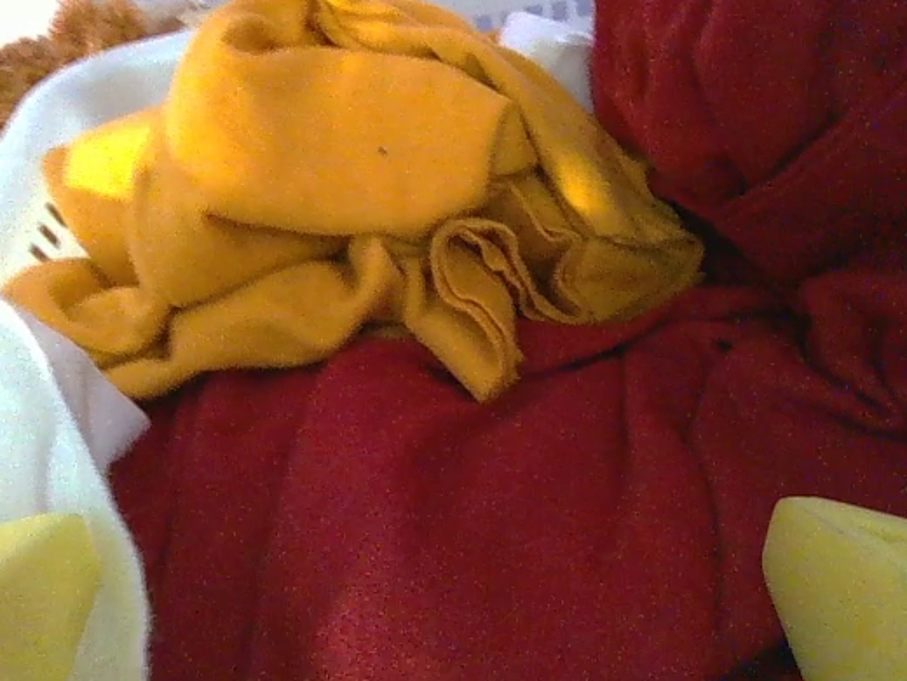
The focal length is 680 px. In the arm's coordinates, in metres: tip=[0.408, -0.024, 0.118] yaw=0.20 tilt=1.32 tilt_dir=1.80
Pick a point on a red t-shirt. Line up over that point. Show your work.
Red t-shirt: pixel (550, 498)
Spot straight below the gripper: (435, 564)
Error right in the image ≈ 0.018 m
Error up in the image ≈ 0.011 m
Image right, in the arm's axes = (cos(yaw), sin(yaw)) = (cos(0.20), sin(0.20)) = (0.980, 0.199)
Image up, in the arm's axes = (-sin(yaw), cos(yaw)) = (-0.199, 0.980)
Move = error right × image right + error up × image up = 0.018 × (0.980, 0.199) + 0.011 × (-0.199, 0.980) = (0.015, 0.014) m
Target = tip + move = (0.408, -0.024) + (0.015, 0.014) = (0.423, -0.010) m
Length of the move = √(0.015² + 0.014²) = 0.021 m
Lined up already (within 0.02 m)? 0.021 ≥ 0.02, so no
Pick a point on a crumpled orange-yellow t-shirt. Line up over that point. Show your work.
Crumpled orange-yellow t-shirt: pixel (360, 170)
Spot straight below the gripper: (435, 564)
Error right in the image ≈ -0.011 m
Error up in the image ≈ 0.077 m
Image right, in the arm's axes = (cos(yaw), sin(yaw)) = (cos(0.20), sin(0.20)) = (0.980, 0.199)
Image up, in the arm's axes = (-sin(yaw), cos(yaw)) = (-0.199, 0.980)
Move = error right × image right + error up × image up = -0.011 × (0.980, 0.199) + 0.077 × (-0.199, 0.980) = (-0.026, 0.073) m
Target = tip + move = (0.408, -0.024) + (-0.026, 0.073) = (0.382, 0.049) m
Length of the move = √((-0.026)² + 0.073²) = 0.077 m
Lined up already (within 0.02 m)? 0.077 ≥ 0.02, so no
